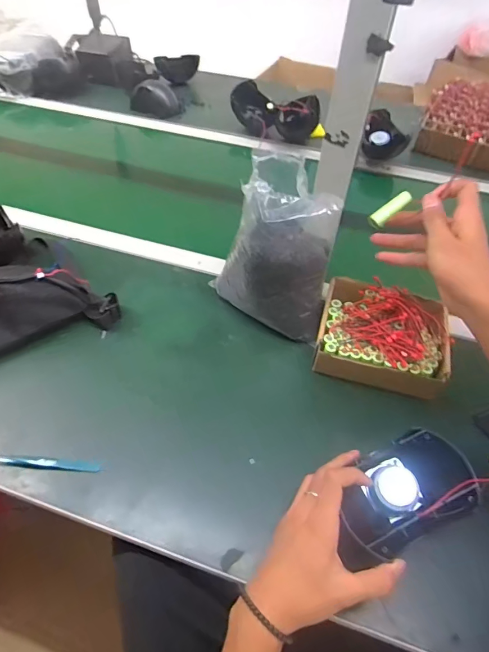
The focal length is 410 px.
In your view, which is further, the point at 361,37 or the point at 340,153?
the point at 340,153

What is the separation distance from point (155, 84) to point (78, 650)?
1.37 meters

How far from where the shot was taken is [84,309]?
1.936ft

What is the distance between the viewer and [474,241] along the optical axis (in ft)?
1.36

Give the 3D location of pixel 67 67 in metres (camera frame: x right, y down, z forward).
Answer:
(-0.476, -0.693, 1.093)

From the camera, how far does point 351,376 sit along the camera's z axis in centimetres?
54.5

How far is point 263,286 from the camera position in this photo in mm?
535

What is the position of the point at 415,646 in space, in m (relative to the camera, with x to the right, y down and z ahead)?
(0.155, 0.291, 0.379)

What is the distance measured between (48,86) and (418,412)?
3.941 ft

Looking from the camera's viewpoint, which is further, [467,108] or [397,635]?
[467,108]

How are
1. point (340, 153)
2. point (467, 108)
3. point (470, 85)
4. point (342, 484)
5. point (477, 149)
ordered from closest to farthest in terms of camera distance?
point (342, 484), point (340, 153), point (477, 149), point (467, 108), point (470, 85)

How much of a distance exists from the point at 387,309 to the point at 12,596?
1.03m

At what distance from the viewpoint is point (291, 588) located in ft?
1.18

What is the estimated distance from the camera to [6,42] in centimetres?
110.5

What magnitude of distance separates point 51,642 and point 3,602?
0.15 metres

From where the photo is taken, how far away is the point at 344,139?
1.528ft

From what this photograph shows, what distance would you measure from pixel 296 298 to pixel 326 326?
54 millimetres

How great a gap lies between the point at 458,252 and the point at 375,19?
0.23 meters

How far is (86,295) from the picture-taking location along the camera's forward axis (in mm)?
593

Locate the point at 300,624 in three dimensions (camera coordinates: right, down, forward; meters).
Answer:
(0.046, 0.247, 0.346)

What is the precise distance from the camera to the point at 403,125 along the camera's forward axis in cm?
110.0

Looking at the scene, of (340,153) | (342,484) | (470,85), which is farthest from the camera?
(470,85)

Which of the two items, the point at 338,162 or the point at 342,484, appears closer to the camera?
the point at 342,484
